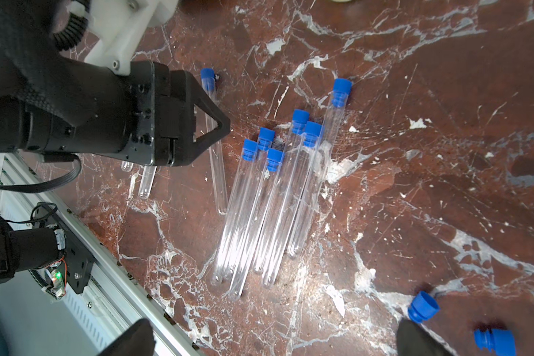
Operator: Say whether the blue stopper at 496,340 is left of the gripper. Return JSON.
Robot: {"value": false}
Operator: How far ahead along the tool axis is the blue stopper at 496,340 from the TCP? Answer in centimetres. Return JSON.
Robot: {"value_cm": 4.6}
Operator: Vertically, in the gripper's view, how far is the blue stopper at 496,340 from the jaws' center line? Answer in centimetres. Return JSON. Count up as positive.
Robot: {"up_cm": -7.3}
